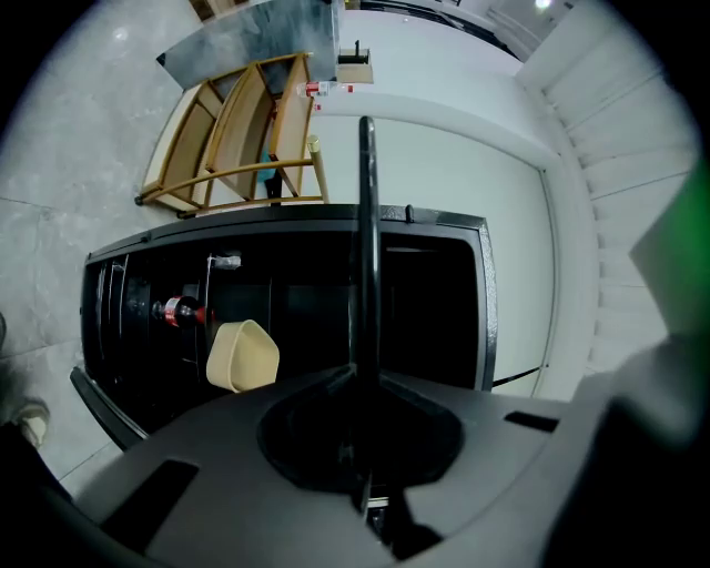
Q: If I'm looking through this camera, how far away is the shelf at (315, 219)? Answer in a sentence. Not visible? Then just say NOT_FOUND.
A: It's 18.1cm away.
